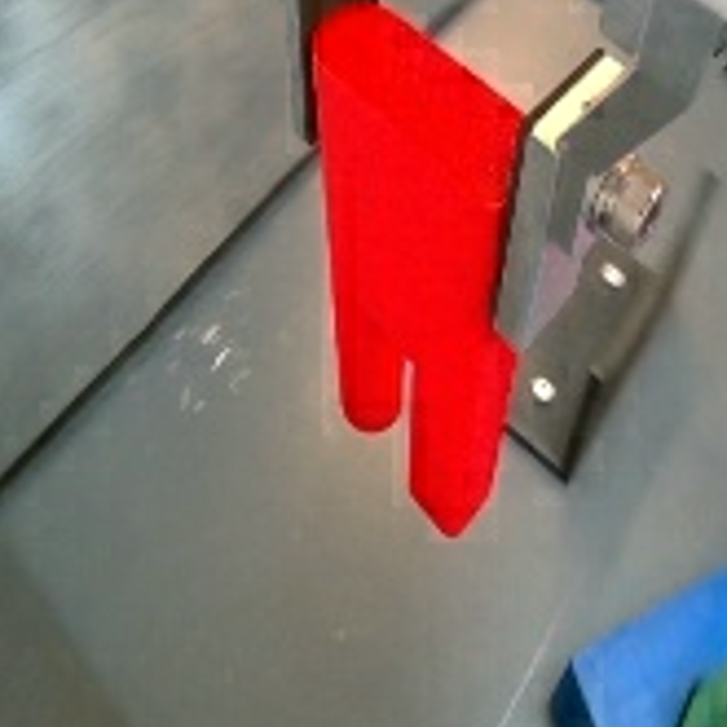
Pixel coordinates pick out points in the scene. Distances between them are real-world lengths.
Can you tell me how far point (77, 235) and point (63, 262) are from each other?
0.013 m

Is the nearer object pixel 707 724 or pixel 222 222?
pixel 707 724

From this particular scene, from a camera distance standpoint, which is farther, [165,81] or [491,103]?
[165,81]

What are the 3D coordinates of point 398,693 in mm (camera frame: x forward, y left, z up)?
(317, -16, -113)

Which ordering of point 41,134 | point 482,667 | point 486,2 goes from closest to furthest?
1. point 482,667
2. point 41,134
3. point 486,2

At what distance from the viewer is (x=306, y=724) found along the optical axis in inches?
12.33

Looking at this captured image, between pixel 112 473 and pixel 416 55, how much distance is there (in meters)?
0.289

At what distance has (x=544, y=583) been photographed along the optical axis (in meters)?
0.335

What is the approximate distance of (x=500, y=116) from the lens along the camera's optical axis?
128 millimetres

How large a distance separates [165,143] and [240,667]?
0.226m

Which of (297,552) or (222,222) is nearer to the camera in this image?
(297,552)

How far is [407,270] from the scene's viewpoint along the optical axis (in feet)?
0.488

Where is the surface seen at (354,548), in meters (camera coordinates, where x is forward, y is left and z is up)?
(0.347, 0.004, -0.069)

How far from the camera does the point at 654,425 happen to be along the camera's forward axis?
0.369 m

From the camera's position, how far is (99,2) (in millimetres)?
389

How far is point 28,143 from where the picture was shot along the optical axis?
36.9cm

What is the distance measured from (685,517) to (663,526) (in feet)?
0.041

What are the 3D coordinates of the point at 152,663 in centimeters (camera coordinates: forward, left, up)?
(32.7, 9.9, -10.5)

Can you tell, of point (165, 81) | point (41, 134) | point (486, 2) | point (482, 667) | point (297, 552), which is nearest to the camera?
point (482, 667)

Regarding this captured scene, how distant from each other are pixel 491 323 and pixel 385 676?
0.214 metres

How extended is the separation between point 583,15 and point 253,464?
0.364 metres

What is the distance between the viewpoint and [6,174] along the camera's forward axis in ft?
1.193

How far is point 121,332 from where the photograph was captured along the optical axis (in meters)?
0.392
